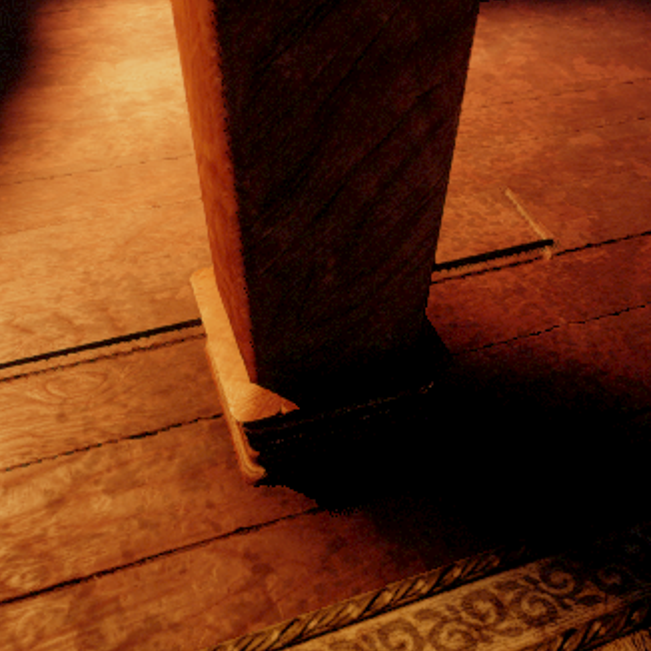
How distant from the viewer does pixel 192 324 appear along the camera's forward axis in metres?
1.41

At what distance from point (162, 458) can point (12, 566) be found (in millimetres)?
299

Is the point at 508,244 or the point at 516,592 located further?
the point at 508,244

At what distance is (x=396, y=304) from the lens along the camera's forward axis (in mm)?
984

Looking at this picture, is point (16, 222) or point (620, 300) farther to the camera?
point (16, 222)

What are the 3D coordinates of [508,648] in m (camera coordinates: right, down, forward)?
(0.27, 0.48, 0.90)

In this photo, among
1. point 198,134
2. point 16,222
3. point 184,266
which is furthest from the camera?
point 16,222

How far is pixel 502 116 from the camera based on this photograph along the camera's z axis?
210 cm

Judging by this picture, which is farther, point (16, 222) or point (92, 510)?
point (16, 222)

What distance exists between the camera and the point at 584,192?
5.92 ft

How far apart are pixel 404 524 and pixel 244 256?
0.55m

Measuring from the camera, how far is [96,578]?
101 cm

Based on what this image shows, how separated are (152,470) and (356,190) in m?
0.65

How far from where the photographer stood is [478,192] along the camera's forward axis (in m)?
1.75

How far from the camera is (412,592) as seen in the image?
0.97 meters

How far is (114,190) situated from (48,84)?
2.30 ft

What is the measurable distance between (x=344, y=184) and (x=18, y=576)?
805 mm

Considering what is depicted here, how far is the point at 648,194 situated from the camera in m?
1.80

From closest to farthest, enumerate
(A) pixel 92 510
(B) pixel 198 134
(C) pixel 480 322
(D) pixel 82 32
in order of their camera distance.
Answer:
(B) pixel 198 134
(A) pixel 92 510
(C) pixel 480 322
(D) pixel 82 32

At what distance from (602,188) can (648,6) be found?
4.70 ft

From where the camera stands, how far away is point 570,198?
1.78m

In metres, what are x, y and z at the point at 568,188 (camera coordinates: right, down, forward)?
(0.67, -0.37, 1.82)

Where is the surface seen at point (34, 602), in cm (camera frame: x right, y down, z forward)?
(-46, 44, 98)
